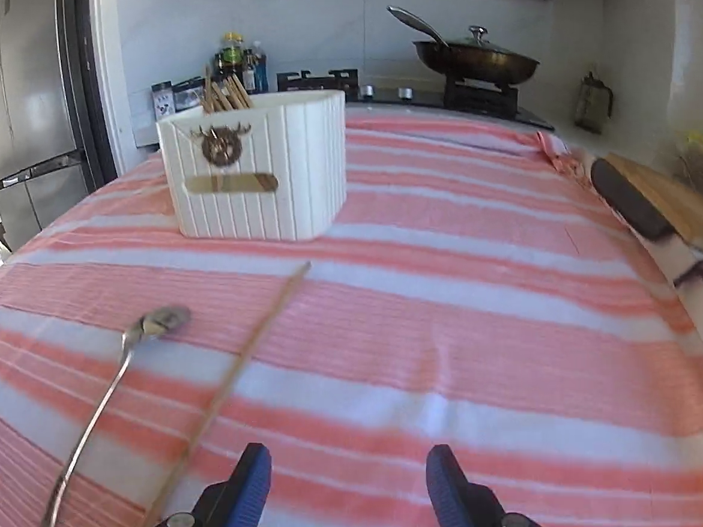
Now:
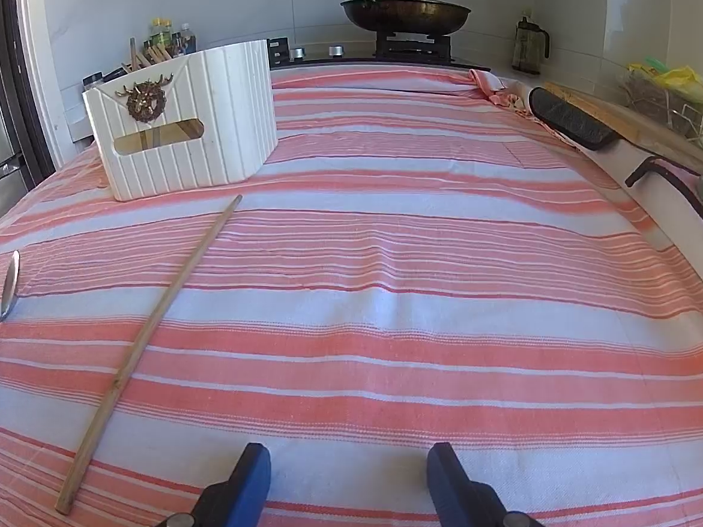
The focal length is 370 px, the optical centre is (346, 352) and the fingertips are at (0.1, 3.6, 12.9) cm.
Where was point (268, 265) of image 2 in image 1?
[333, 350]
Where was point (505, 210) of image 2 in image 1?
[557, 310]
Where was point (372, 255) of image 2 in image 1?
[430, 353]
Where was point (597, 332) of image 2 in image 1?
[618, 450]
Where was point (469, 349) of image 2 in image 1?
[505, 461]
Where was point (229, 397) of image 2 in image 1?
[291, 482]
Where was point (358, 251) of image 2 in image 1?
[417, 347]
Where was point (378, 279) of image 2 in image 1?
[433, 381]
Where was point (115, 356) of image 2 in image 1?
[184, 421]
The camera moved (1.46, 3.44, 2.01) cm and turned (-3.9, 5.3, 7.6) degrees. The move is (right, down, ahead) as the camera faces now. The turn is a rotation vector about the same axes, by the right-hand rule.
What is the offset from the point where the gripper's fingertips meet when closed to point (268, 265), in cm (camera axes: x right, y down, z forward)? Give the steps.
In image 1: (333, 350)
Lens distortion: small
Without the rotation = (333, 350) rotated by (3.9, -5.3, -7.6) degrees = (297, 329)
Parallax in y = 329 − 265 = 64 px
Pixels from centre = 329 − 352 = -23 px
Depth = (focal length × move down − pixels from centre × move ahead) ÷ parallax = (370 × 3.44 − (-23) × 2.01) ÷ 64 = (1272.8 − (-46.23)) ÷ 64 = 1319.03 ÷ 64 = 20.6 cm
Right of the camera ≈ -4.5 cm
Down from the camera ≈ -5.0 cm
From the fingertips = (right, down, depth) − fingertips = (-4.5, -5.0, 20.6) − (0.1, 3.6, 12.9) = (-4.6, -8.6, 7.7) cm
If I closed now, would that point be between the fingertips? no
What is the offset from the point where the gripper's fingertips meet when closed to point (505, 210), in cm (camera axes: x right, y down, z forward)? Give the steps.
In image 1: (557, 310)
Lens distortion: too large to triangulate
Estimated depth ≈ 23.3 cm
Right of the camera ≈ 11.4 cm
Down from the camera ≈ -10.2 cm
From the fingertips = (right, down, depth) − fingertips = (11.4, -10.2, 23.3) − (0.1, 3.6, 12.9) = (11.3, -13.8, 10.4) cm
If I closed now, would that point be between the fingertips? no
